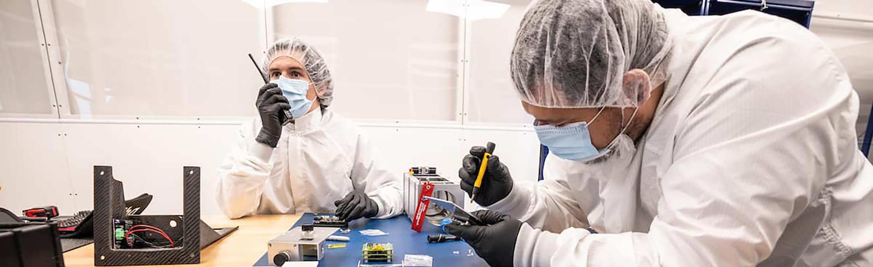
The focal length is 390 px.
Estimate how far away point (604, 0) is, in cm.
63.8
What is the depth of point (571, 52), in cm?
63.7
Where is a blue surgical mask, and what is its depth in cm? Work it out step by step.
Location: (570, 141)
Opposite edges: (537, 133), (609, 149)
Apparent size = √((609 − 537)² + (149 − 133)²) = 74 px
True size ≈ 13.6 cm
Depth = focal length × true size / apparent size = 390 × 13.6 / 74 = 71.7 cm
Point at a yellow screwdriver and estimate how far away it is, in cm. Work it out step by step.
Location: (483, 168)
Opposite edges: (472, 199), (491, 142)
Apparent size = √((491 − 472)² + (199 − 142)²) = 60 px
True size ≈ 13.4 cm
Depth = focal length × true size / apparent size = 390 × 13.4 / 60 = 87.1 cm
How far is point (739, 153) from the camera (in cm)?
55.1
